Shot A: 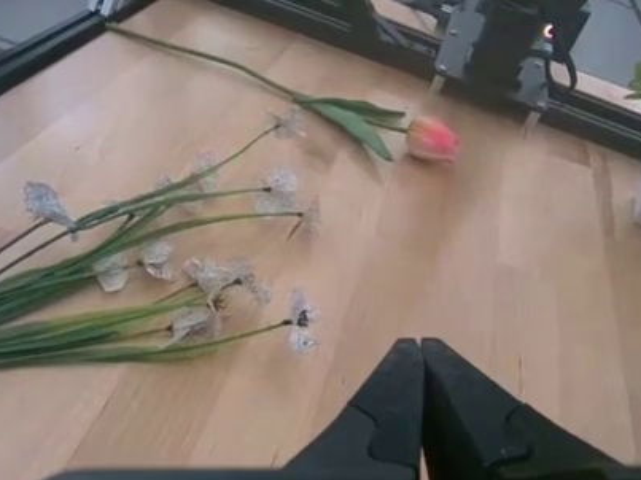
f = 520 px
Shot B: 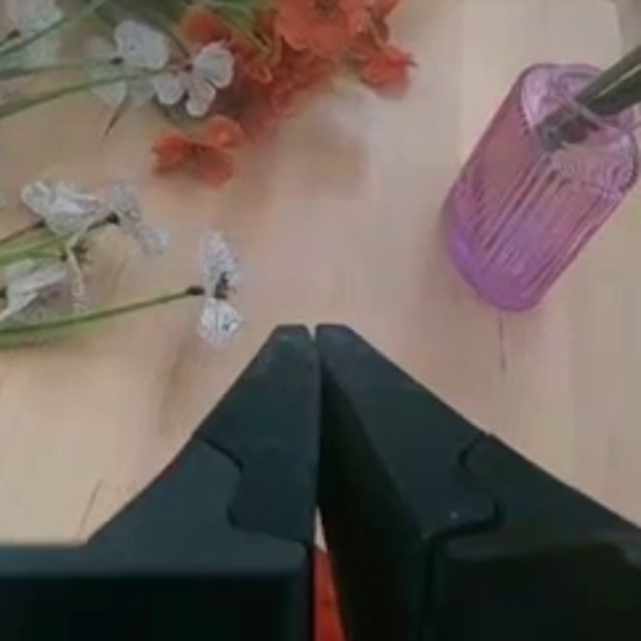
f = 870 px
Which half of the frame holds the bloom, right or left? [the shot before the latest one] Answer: right
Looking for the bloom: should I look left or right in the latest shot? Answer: left
